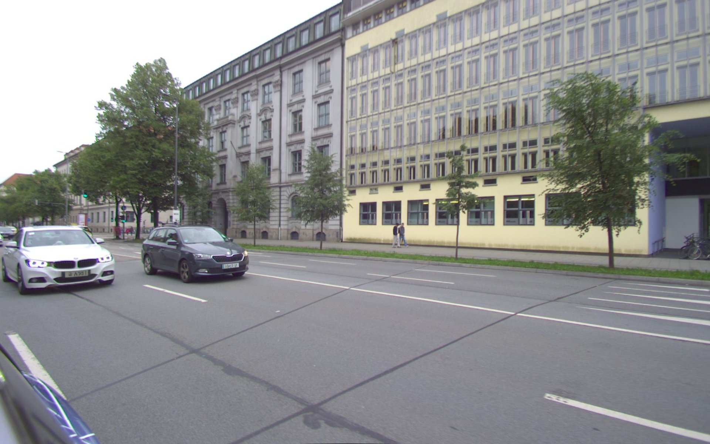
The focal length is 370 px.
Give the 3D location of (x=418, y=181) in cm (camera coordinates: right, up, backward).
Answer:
(536, 296, -2860)

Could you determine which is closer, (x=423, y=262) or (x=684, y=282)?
(x=684, y=282)

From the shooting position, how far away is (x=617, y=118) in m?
11.5

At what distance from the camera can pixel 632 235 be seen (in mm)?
19769

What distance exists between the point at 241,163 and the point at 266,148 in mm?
5627

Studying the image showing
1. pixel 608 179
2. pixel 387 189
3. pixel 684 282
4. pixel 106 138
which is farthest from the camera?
pixel 106 138

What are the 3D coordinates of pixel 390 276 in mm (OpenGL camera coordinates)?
(1120, -1494, -10088)

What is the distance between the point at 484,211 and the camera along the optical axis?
25496 millimetres

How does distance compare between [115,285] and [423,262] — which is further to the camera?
[423,262]

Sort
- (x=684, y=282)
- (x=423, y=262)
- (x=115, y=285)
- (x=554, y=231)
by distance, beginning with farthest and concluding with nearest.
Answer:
(x=554, y=231)
(x=423, y=262)
(x=684, y=282)
(x=115, y=285)

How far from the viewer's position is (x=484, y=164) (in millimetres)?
25311

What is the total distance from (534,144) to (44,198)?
3547 inches

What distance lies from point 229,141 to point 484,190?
3289 cm

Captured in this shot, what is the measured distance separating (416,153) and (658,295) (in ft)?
71.3

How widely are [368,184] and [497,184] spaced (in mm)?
11120

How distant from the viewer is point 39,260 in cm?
870

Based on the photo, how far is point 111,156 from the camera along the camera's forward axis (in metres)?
35.9

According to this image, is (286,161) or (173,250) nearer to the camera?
(173,250)

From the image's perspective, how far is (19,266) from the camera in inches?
337

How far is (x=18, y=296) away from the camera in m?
7.17

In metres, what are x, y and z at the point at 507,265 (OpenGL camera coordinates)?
(6.16, -1.70, -14.41)

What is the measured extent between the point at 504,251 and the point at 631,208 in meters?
8.91

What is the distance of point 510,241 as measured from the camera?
24.0 meters
